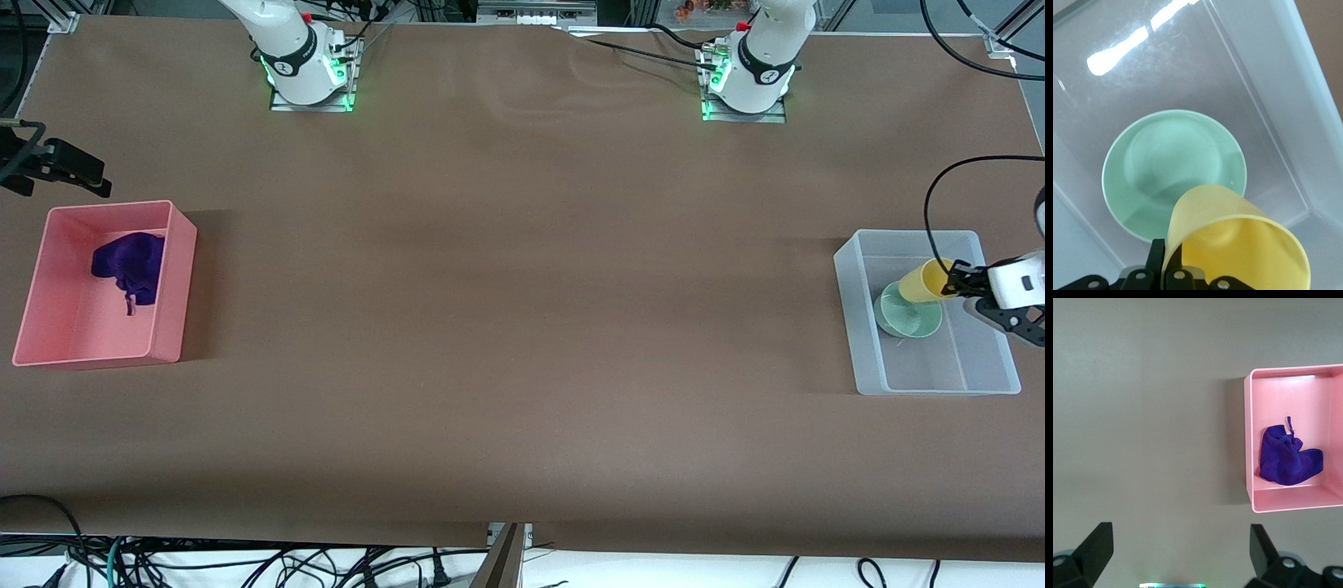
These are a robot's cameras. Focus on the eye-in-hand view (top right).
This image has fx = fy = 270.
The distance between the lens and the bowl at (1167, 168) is 26 centimetres.
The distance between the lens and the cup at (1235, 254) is 20 centimetres.
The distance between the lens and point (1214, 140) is 26 centimetres.
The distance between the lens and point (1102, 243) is 27 centimetres.
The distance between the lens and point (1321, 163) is 23 centimetres.
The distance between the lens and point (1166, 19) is 23 centimetres.
